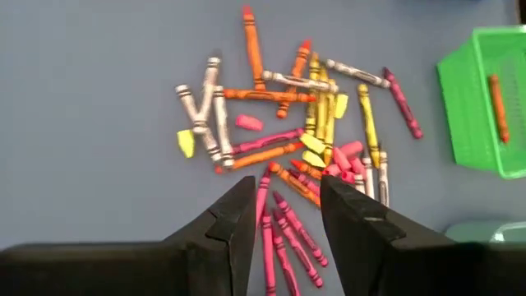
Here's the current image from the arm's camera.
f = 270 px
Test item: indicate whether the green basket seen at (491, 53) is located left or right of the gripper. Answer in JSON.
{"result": "right"}
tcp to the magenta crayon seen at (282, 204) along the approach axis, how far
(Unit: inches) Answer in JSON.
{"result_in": 5.1}
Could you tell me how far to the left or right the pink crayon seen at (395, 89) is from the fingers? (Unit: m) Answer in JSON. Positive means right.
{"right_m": 0.142}
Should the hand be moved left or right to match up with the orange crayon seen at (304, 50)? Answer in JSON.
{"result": "right"}
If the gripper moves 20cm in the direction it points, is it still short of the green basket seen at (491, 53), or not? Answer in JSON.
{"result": true}
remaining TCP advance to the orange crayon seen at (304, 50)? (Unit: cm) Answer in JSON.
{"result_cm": 20.2}
